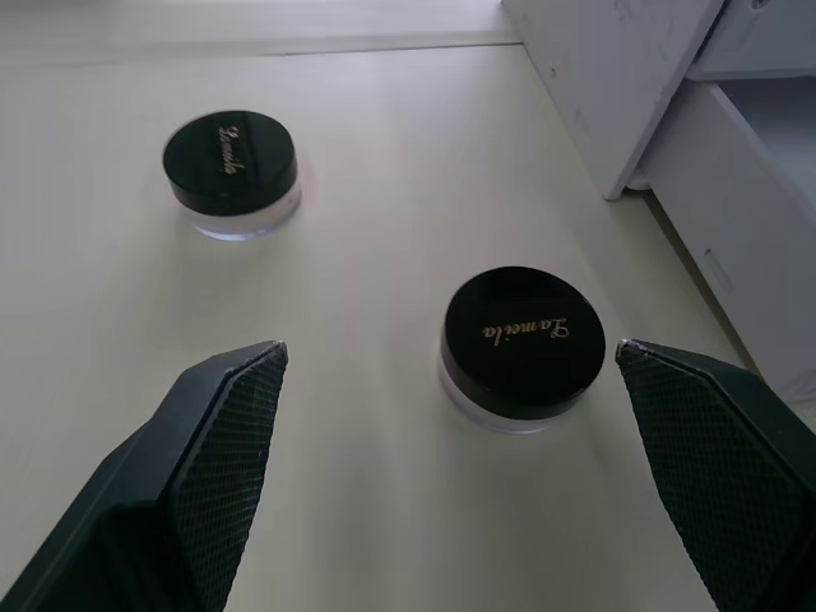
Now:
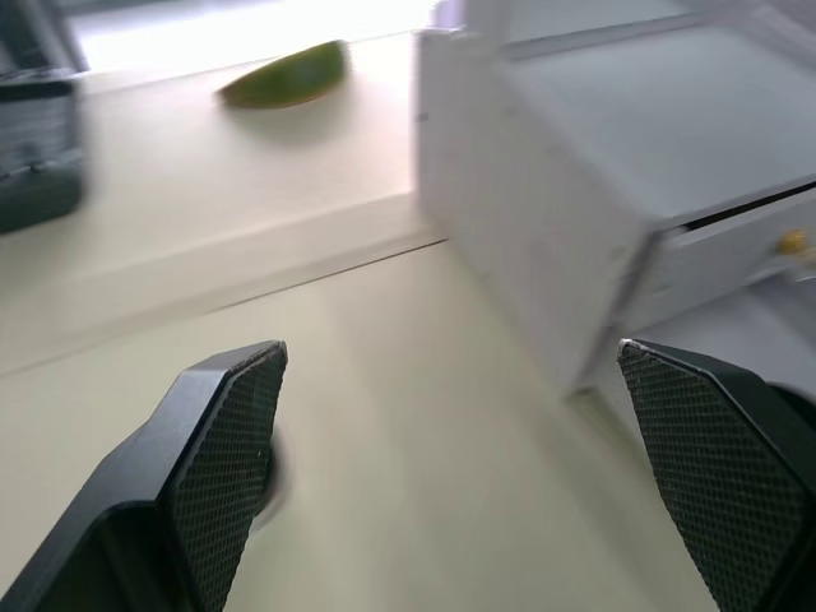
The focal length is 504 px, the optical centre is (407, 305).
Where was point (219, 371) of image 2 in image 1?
on the gripper
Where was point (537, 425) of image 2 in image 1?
[577, 213]
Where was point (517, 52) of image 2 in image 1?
out of view
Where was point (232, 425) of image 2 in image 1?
on the gripper
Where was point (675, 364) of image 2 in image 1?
on the gripper
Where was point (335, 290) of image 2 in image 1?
[393, 63]
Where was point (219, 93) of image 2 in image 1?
out of view
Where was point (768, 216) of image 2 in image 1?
out of view
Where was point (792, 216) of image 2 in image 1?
out of view
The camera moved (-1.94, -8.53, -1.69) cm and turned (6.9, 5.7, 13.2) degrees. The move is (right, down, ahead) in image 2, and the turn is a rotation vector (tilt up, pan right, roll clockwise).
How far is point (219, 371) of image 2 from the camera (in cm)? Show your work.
Same point in image 1: it moves with the camera, so can't triangulate
Depth ≈ 7.5 cm
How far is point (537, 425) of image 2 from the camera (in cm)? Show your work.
Same point in image 1: (577, 213)
Lens distortion: small
With the camera's turn undone = (577, 213) rotated by (-6.9, -5.7, -13.2) degrees = (503, 247)
Shift in y = 247 - 425 = -178 px
Pixels from centre = 247 - 305 = -58 px
Depth = (focal length * move down - pixels from centre * move ahead) / shift = (504 * (-8.53) - (-58) * (-1.69)) / (-178) = (-4299.12 - 98.02) / (-178) = -4397.14 / (-178) = 24.7 cm
